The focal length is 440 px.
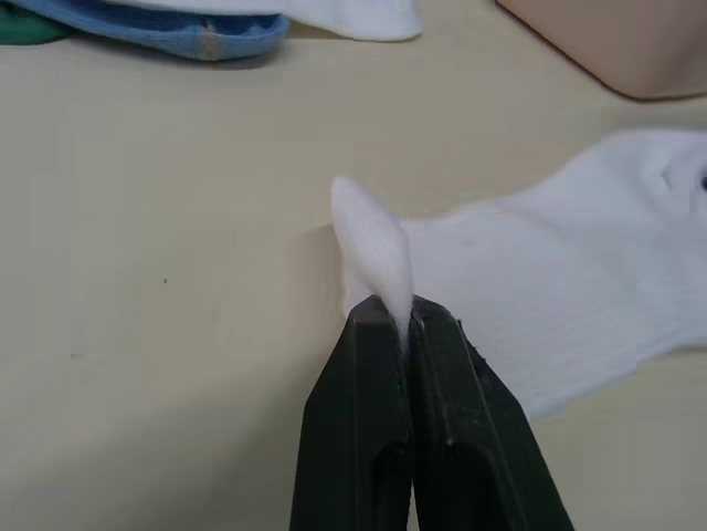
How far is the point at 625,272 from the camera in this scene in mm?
144

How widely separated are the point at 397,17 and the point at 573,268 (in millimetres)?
203

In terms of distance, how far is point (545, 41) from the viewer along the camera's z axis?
324 mm

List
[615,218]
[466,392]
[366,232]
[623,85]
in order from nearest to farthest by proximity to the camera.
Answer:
[466,392] < [366,232] < [615,218] < [623,85]

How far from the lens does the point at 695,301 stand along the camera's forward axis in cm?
14.3

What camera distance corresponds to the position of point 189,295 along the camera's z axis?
0.397 feet

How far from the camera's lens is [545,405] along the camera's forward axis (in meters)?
0.107

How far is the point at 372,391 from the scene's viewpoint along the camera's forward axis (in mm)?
63

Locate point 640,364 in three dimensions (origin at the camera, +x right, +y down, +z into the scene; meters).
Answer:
(0.083, 0.029, 0.124)

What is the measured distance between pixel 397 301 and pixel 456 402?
26 millimetres

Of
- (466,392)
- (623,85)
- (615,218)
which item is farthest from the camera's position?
(623,85)

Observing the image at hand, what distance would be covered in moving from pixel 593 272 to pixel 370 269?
0.288 ft

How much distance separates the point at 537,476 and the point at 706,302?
131 mm

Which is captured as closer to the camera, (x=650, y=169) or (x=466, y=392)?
(x=466, y=392)

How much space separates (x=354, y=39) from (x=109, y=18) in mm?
128

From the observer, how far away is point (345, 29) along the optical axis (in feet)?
0.792

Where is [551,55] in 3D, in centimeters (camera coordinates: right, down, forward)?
(14.3, -15.1, 31.1)

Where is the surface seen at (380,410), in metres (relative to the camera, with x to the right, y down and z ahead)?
(0.004, 0.020, 0.061)

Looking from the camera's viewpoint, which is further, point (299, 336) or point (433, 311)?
point (299, 336)

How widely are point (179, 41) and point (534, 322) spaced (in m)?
0.178

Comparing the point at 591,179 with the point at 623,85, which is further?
the point at 623,85

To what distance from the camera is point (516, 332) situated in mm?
116

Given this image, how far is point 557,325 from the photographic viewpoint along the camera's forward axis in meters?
0.121
